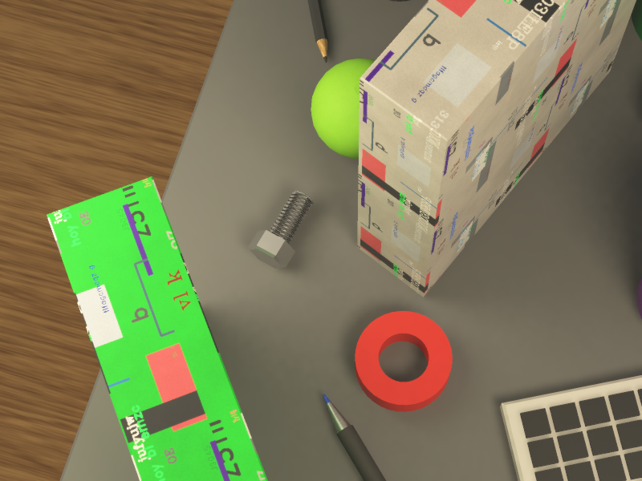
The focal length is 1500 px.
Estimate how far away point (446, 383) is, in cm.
96.1
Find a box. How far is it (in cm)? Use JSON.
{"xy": [469, 118], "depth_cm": 74.9}
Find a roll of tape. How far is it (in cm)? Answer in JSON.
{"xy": [412, 333], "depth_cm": 95.6}
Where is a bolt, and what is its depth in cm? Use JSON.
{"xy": [281, 232], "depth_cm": 98.0}
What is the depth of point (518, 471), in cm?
93.3
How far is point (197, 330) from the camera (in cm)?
74.4
